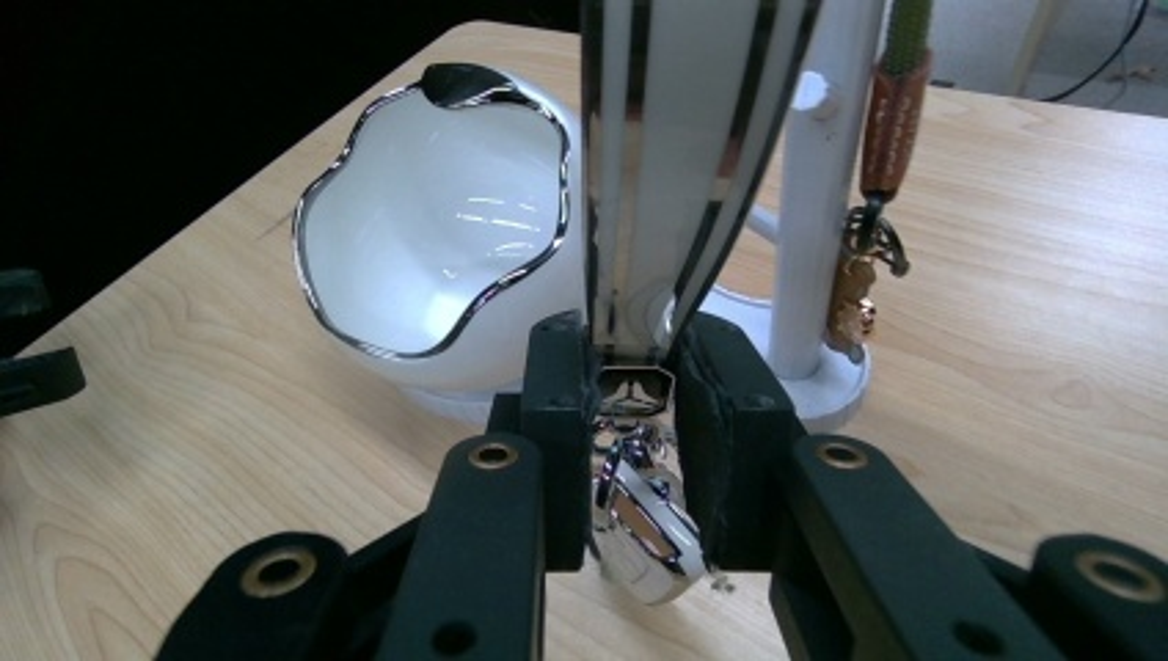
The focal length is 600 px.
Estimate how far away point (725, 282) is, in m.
0.29
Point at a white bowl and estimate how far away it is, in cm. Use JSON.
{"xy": [439, 235], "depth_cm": 28.9}
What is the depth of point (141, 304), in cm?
38.0
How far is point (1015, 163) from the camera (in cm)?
30.3
